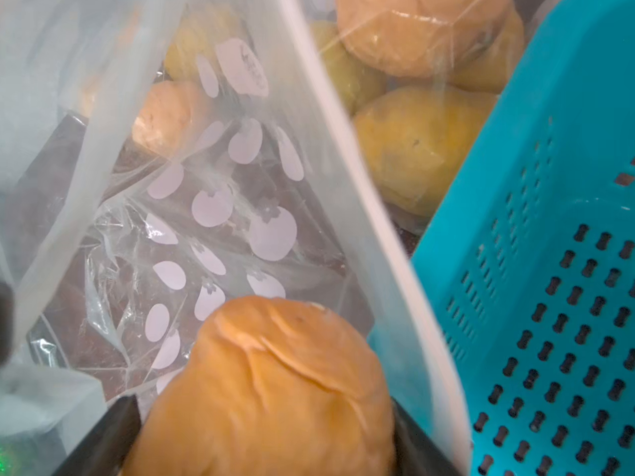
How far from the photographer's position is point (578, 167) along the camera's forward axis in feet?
0.613

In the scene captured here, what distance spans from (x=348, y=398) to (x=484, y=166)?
89mm

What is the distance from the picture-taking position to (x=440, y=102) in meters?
0.171

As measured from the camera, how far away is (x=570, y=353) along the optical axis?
19.5 centimetres

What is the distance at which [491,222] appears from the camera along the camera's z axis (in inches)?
5.20

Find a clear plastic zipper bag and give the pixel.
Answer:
(222, 226)

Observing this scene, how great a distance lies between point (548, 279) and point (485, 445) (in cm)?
8.6

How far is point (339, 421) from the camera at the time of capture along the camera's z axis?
7.4 centimetres

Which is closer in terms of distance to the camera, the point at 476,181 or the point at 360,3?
the point at 476,181

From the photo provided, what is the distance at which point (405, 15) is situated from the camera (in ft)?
0.496

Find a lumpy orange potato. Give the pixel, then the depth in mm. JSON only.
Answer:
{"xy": [269, 398], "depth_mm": 72}

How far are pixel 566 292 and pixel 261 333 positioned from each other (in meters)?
0.184

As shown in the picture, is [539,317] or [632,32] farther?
[539,317]

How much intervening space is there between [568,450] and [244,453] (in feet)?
0.594

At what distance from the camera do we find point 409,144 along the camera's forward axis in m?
0.178

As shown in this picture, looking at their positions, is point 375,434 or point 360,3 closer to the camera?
point 375,434

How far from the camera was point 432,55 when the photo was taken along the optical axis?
15.5 cm

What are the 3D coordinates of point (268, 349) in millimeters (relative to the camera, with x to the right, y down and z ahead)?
(-11, 23, 77)

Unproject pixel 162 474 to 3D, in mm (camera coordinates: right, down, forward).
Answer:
(-31, 44, 65)
